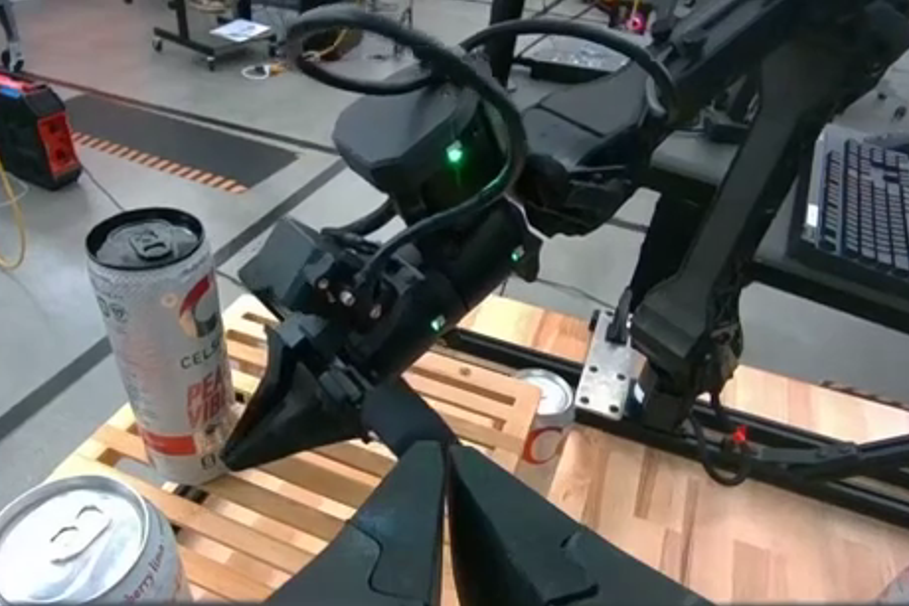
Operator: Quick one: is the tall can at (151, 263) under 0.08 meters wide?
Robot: Yes.
